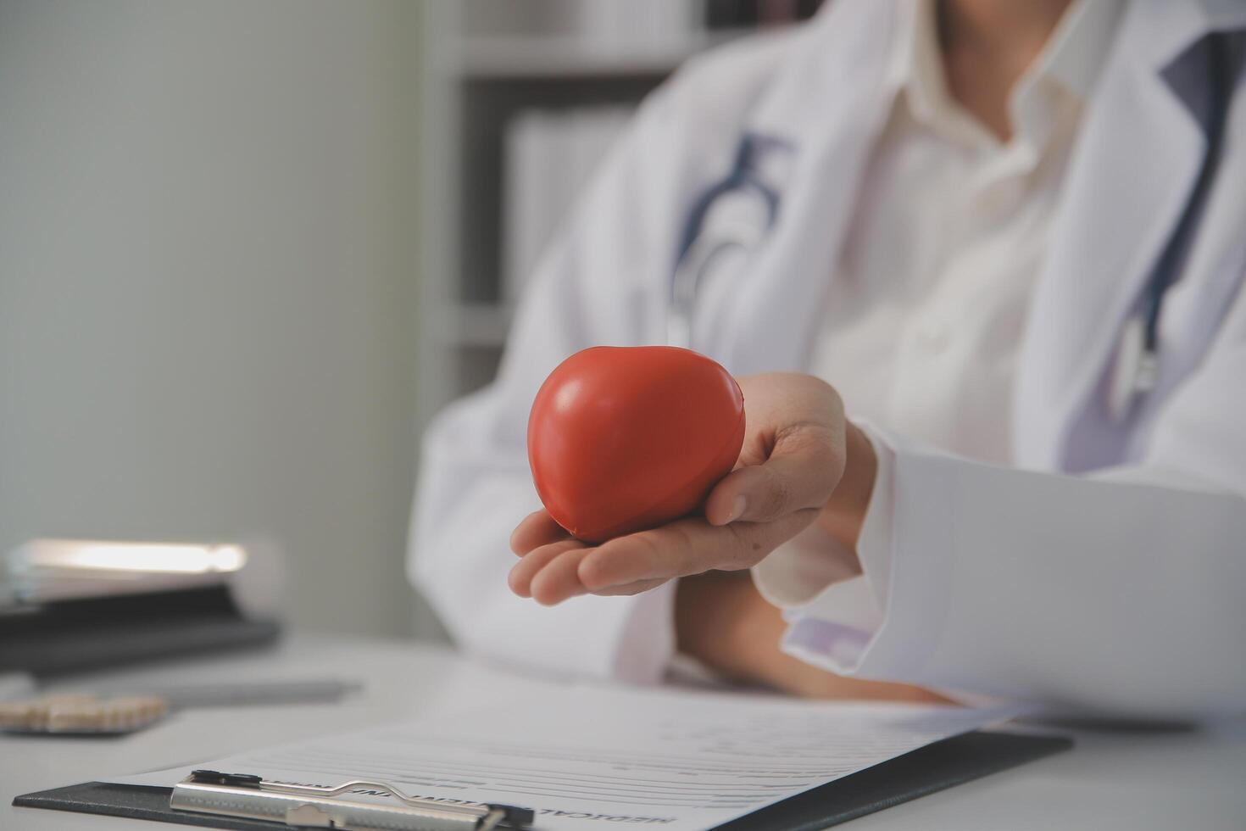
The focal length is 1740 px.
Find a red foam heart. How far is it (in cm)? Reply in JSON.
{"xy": [633, 436], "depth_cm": 66.0}
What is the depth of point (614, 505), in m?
0.665
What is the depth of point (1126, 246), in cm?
98.7
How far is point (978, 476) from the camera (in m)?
0.814
